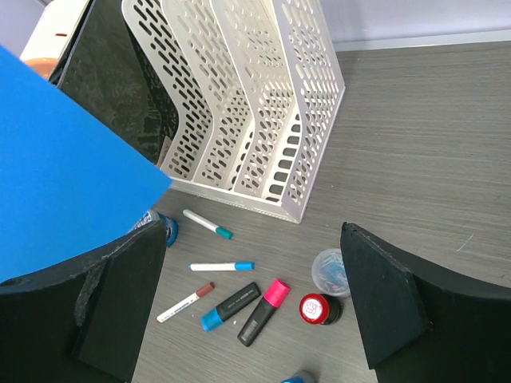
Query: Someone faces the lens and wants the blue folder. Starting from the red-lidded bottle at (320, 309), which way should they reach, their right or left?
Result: right
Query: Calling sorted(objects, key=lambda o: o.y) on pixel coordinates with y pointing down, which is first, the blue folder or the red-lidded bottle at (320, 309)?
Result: the blue folder
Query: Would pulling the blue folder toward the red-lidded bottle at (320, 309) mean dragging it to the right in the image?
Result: yes
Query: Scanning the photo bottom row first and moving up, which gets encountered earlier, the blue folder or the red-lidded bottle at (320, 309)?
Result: the red-lidded bottle
